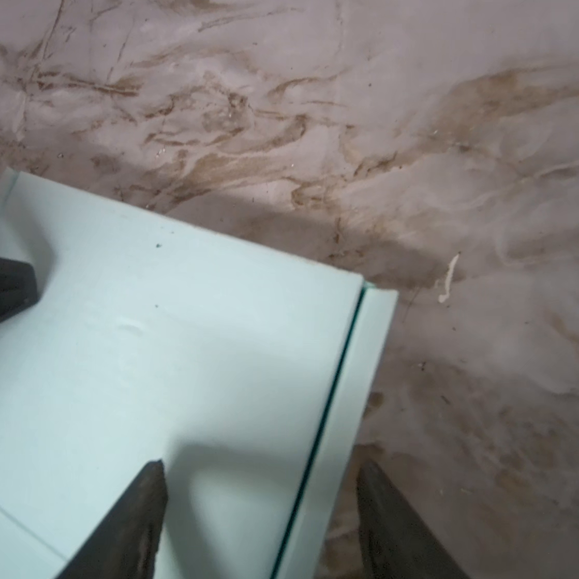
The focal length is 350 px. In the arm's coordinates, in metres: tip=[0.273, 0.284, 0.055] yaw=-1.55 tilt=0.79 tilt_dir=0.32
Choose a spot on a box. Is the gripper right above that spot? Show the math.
Box: pixel (148, 360)
Where the gripper would land: (257, 479)
Offset right in the image: about -0.032 m
Offset up in the image: about 0.030 m
Image right, in the arm's axes = (cos(yaw), sin(yaw)) = (cos(-1.55), sin(-1.55)) = (0.021, -1.000)
Image up, in the arm's axes = (-sin(yaw), cos(yaw)) = (1.000, 0.021)
Move = offset right * image right + offset up * image up = -0.032 * (0.021, -1.000) + 0.030 * (1.000, 0.021) = (0.029, 0.033) m
Goal = tip + move = (0.273, 0.284) + (0.029, 0.033) = (0.302, 0.317) m
Length of the move = sqrt(0.029^2 + 0.033^2) = 0.044 m
Lined up (within 0.02 m)? 0.044 >= 0.02, so no
